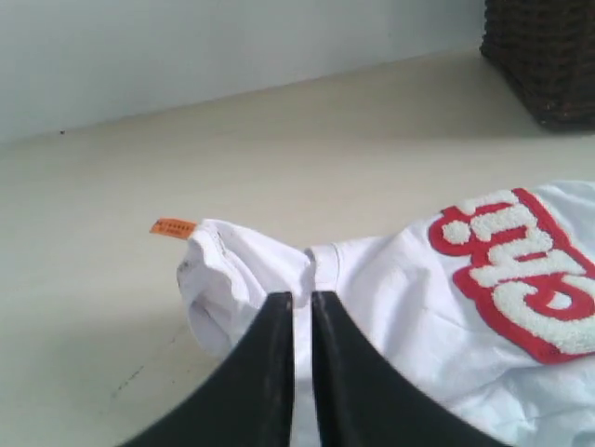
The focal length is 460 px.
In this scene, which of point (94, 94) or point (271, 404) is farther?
point (94, 94)

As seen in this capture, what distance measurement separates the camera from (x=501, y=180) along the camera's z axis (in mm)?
439

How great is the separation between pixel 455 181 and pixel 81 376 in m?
0.36

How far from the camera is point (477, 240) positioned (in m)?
0.32

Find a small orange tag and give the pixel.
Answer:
(174, 227)

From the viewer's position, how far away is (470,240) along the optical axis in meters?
0.32

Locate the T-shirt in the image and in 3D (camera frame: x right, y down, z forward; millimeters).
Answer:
(409,318), at (67, 68, 272)

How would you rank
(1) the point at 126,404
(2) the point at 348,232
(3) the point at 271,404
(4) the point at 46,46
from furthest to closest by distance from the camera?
(4) the point at 46,46, (2) the point at 348,232, (1) the point at 126,404, (3) the point at 271,404

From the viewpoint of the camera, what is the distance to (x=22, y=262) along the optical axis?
0.44 m

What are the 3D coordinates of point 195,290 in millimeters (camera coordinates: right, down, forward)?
(-62, 54, 283)

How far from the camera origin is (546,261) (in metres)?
0.30

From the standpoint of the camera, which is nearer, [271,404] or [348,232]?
[271,404]

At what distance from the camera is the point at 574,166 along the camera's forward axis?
44.0 centimetres

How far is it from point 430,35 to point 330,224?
15.25 inches

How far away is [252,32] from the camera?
24.27 inches

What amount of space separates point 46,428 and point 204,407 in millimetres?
307

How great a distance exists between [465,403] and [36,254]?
400 mm

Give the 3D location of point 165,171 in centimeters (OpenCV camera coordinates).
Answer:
(-15.1, -3.6, 53.0)

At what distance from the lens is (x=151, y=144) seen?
58.2 cm
